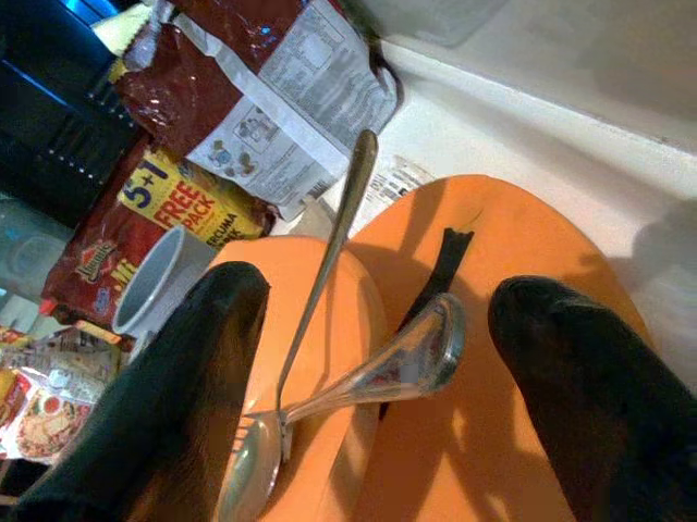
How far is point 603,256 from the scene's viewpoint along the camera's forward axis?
153 millimetres

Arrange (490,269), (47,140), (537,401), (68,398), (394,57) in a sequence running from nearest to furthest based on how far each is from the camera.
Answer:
(537,401), (490,269), (394,57), (68,398), (47,140)

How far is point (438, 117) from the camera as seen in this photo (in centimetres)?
28.0

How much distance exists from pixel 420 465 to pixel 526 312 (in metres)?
0.093

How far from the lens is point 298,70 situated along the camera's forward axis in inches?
11.85

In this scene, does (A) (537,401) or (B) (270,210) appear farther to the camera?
(B) (270,210)

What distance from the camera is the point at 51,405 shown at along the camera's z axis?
42.0cm

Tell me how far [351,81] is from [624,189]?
212mm

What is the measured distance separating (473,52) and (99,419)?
0.193 metres

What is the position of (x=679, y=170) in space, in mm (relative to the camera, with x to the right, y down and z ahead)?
(88, -23, 116)

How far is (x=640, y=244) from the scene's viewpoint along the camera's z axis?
143 mm

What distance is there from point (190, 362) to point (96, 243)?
34.6 centimetres

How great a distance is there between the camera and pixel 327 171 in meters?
0.338

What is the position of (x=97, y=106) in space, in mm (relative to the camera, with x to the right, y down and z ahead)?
(-277, -167, 488)

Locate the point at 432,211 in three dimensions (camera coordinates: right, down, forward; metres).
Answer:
(0.040, -0.021, 0.210)

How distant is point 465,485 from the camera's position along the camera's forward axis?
141mm

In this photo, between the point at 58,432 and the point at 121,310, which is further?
the point at 58,432

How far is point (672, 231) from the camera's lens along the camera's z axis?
0.131m

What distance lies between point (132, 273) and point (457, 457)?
0.323 meters

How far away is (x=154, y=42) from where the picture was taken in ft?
0.949

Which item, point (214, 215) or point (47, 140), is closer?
point (214, 215)

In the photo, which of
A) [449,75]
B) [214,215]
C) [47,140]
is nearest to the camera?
[449,75]

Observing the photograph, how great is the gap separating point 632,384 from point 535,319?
2.2 centimetres
